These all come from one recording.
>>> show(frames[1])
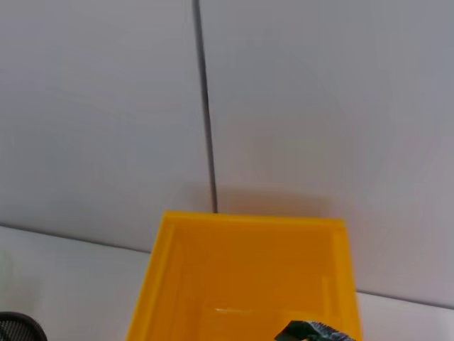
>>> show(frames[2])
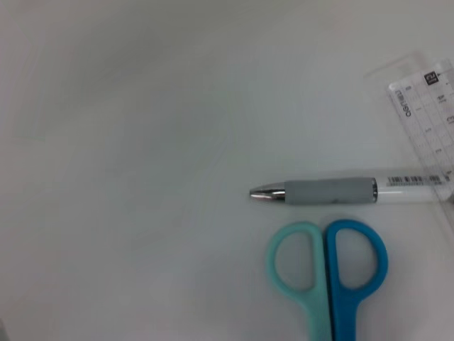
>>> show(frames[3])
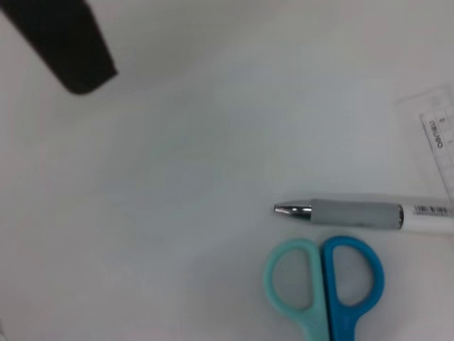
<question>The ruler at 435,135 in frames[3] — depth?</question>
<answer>20.5 centimeters</answer>
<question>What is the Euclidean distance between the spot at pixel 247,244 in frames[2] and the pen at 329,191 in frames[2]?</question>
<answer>4.5 centimeters</answer>
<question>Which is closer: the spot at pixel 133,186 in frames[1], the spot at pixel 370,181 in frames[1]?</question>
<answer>the spot at pixel 370,181 in frames[1]</answer>
